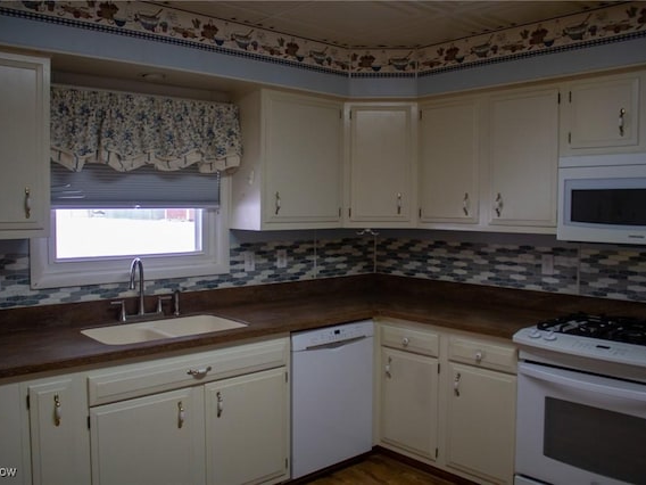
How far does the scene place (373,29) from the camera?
3087mm

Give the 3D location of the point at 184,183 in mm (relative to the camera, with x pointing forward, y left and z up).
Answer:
(3194, 741, 314)

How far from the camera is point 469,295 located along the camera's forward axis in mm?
3544

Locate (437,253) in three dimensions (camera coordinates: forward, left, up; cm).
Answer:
(372, -71, -7)

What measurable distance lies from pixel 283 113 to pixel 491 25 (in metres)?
1.16

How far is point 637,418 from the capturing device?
92.5 inches

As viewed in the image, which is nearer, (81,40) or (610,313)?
(81,40)

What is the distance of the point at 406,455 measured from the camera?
3210 mm

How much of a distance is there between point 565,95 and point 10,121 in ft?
8.06

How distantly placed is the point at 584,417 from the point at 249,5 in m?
2.32

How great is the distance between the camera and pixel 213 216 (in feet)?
11.0

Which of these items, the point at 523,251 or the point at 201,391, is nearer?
the point at 201,391

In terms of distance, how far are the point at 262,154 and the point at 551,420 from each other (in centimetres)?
188

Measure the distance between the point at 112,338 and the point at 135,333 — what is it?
0.40 feet

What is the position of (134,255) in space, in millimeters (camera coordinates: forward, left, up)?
(3059, 968, -67)

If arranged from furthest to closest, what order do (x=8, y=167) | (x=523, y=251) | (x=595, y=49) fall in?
(x=523, y=251), (x=595, y=49), (x=8, y=167)

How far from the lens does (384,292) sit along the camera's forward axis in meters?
3.90

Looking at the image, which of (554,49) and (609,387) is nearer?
(609,387)

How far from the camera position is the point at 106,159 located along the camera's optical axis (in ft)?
9.27

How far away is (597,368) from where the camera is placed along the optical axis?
246cm

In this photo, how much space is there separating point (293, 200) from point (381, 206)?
54 cm

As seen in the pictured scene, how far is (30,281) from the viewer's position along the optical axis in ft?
8.79

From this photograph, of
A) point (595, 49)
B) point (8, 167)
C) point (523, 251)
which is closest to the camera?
point (8, 167)
